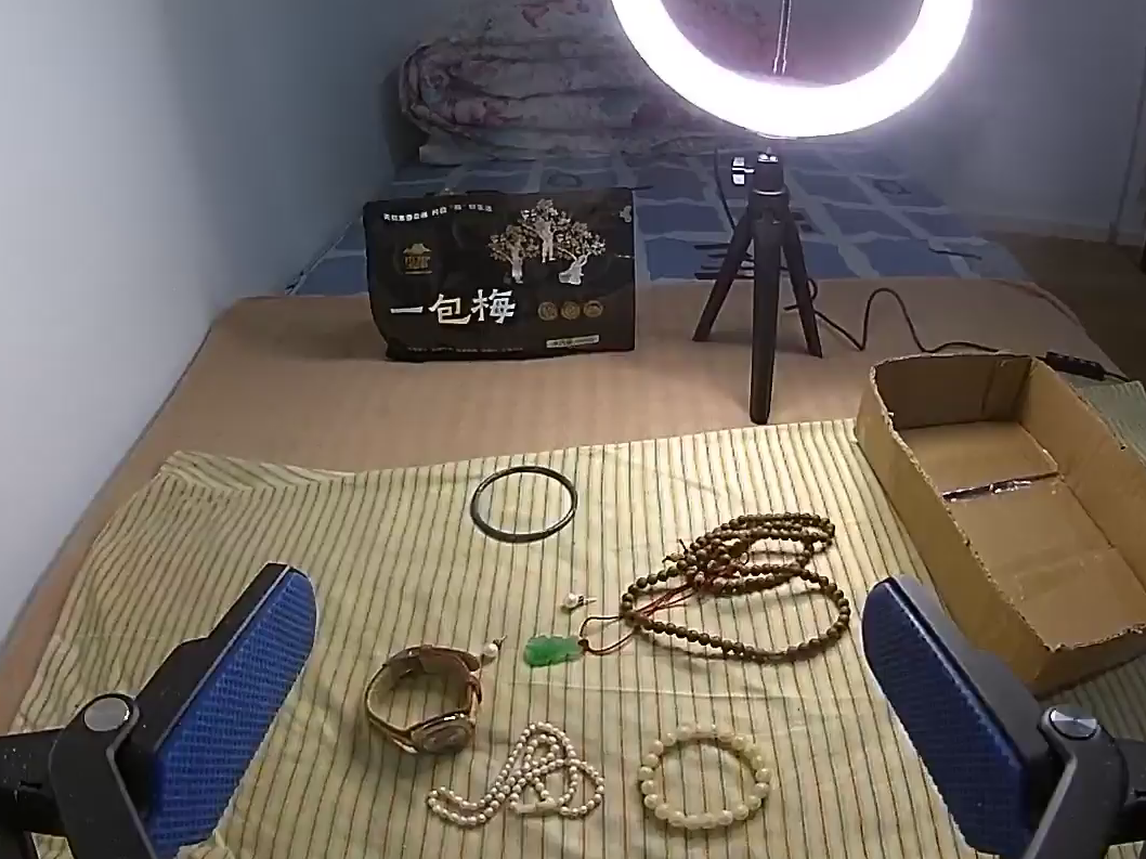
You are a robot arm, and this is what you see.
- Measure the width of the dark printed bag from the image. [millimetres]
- It measures about 147 mm.
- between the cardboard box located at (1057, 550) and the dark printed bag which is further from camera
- The dark printed bag, it's more distant.
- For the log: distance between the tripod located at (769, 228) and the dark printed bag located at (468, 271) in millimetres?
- My estimate is 254 mm.
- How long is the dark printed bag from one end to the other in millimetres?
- 233 mm.
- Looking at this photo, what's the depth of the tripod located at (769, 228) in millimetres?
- Depth: 487 mm.
